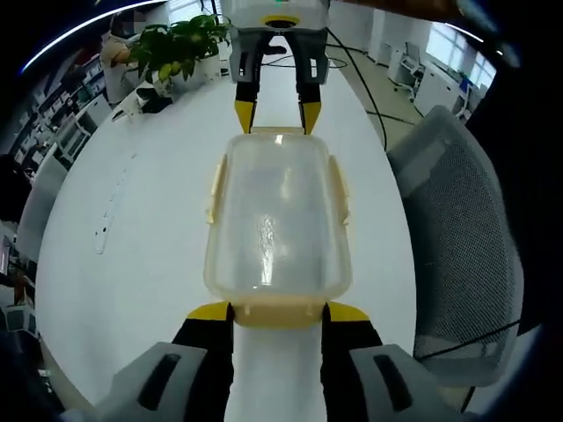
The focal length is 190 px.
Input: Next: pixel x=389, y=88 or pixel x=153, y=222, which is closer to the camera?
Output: pixel x=153, y=222
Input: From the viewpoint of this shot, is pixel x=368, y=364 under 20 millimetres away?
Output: no
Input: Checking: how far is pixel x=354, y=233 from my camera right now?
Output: 257 millimetres
